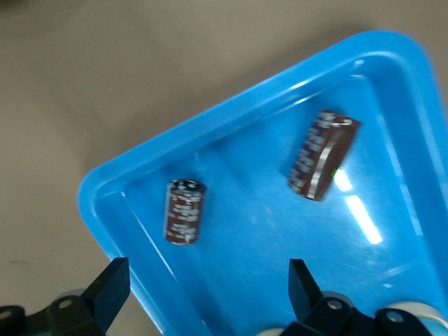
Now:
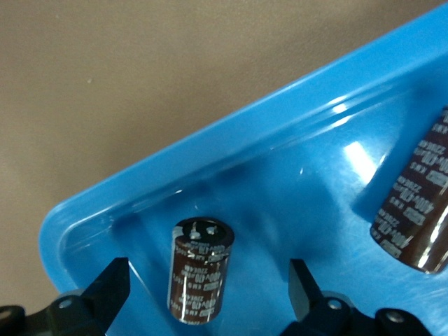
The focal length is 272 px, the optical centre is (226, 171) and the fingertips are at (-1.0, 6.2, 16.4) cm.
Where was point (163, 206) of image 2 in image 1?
[160, 172]
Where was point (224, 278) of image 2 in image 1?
[201, 215]
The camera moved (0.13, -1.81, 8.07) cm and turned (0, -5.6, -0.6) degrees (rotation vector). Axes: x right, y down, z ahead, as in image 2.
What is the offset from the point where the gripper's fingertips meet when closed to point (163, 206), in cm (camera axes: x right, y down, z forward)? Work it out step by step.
In image 1: (160, 172)
Lens distortion: small
Without the rotation = (160, 172) rotated by (0, 5.6, 0.6) degrees = (188, 171)
Disparity in y = 171 − 206 = -35 px
Pixels from centre = 171 − 171 = 0 px
Depth = (focal length × move down − pixels from centre × move ahead) / disparity = (272 × (-1.81) − 0 × 8.07) / (-35) = (-492.32 − 0) / (-35) = -492.32 / (-35) = 14.1 cm
Right of the camera = (x − centre x) × depth / focal length = (163 − 226) × 14.1 / 272 = -3.3 cm
Down from the camera = (y − centre y) × depth / focal length = (206 − 171) × 14.1 / 272 = 1.8 cm
Offset = (right, down, depth) − fingertips = (-3.3, 1.8, 14.1) − (-1.0, 6.2, 16.4) = (-2.3, -4.4, -2.3) cm
Between the fingers? no
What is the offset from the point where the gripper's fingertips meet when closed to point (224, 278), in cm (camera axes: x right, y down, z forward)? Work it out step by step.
In image 1: (201, 215)
Lens distortion: small
Without the rotation = (201, 215) rotated by (0, 5.6, 0.6) degrees = (227, 215)
Disparity in y = 215 − 278 = -63 px
Pixels from centre = 215 − 171 = 44 px
Depth = (focal length × move down − pixels from centre × move ahead) / disparity = (272 × (-1.81) − 44 × 8.07) / (-63) = (-492.32 − 355.08) / (-63) = -847.4 / (-63) = 13.5 cm
Right of the camera = (x − centre x) × depth / focal length = (224 − 226) × 13.5 / 272 = -0.1 cm
Down from the camera = (y − centre y) × depth / focal length = (278 − 171) × 13.5 / 272 = 5.3 cm
Offset = (right, down, depth) − fingertips = (-0.1, 5.3, 13.5) − (-1.0, 6.2, 16.4) = (0.9, -0.9, -2.9) cm
Between the fingers? maybe
